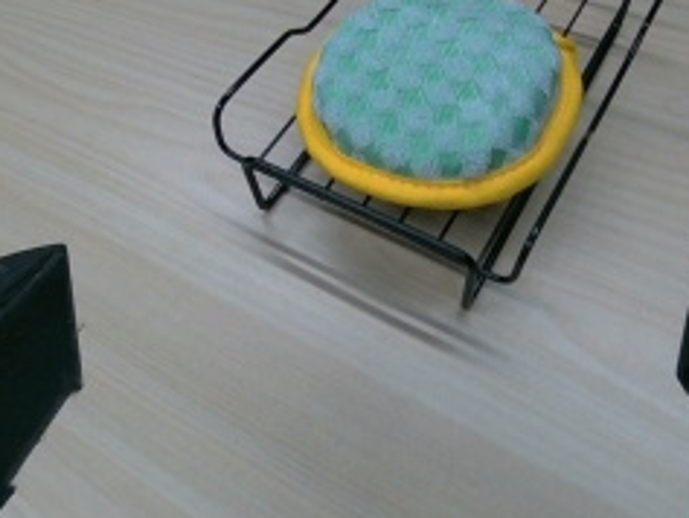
(1) depth from camera for the point at [422, 112]
(in metres) Round it.
Solution: 0.25 m
(2) Depth difference? the point at [15, 123] vs. the point at [510, 10]. (in metres) Round it.
Solution: 0.08 m
(3) Report the point-to-point distance between the point at [15, 123] and the point at [422, 112]. (in metres) Round it.
Solution: 0.24 m
(4) what is distance of the point at [79, 114] to the camera
(in metres) Round it.
Solution: 0.35 m
(5) how far the point at [24, 114] from the point at [356, 181]
(in metres) Round it.
Solution: 0.22 m
(6) Which is farther from the spot the photo was taken from, the point at [263, 16] or the point at [356, 181]?
Solution: The point at [263, 16]
(7) What distance is the point at [24, 114] from the camera at? (in metres) Round it.
Solution: 0.36 m
